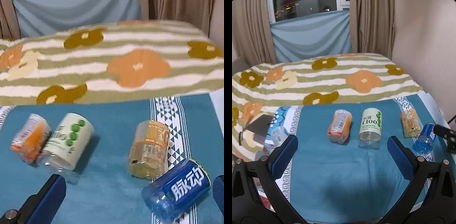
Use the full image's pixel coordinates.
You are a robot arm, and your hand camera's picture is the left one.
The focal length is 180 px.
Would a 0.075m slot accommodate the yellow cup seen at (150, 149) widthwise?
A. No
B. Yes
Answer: B.
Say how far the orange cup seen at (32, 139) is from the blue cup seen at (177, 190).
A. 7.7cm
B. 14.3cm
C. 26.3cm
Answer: C.
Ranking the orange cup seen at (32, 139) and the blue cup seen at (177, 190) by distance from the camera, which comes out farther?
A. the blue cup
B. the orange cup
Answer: B.
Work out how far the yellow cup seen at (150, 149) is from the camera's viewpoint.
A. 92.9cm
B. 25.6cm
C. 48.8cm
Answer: B.
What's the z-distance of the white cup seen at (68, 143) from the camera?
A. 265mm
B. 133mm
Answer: A.
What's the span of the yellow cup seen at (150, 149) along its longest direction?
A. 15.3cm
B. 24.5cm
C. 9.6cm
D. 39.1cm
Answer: C.
